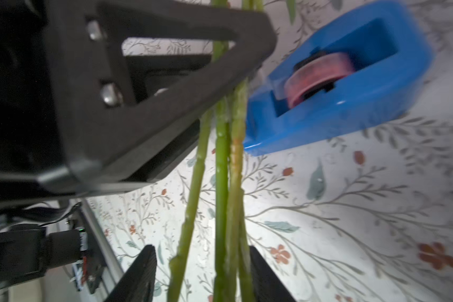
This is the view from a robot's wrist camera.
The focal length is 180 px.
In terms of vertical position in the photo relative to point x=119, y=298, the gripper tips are further up.
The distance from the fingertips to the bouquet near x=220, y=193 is 38 mm.
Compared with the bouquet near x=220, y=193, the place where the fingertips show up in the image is lower.
